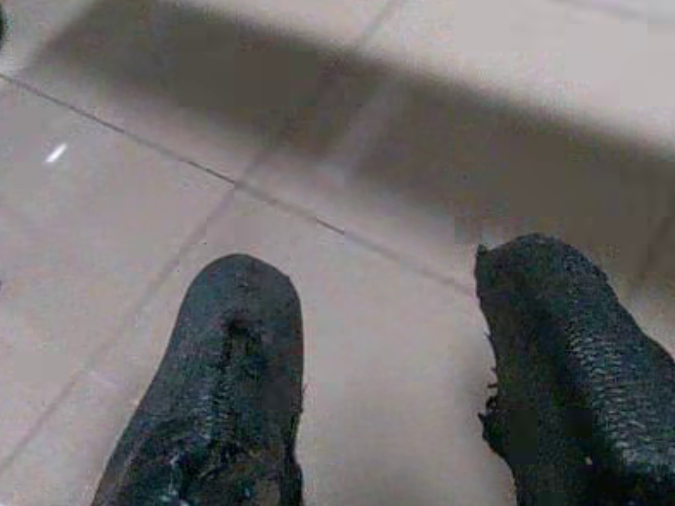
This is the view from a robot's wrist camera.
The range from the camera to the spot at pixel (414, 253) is 87 cm.
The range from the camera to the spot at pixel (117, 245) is 97 cm.
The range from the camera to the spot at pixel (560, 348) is 7 cm.
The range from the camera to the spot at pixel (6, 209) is 105 cm.
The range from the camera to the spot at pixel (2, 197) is 107 cm.
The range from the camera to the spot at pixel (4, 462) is 83 cm.
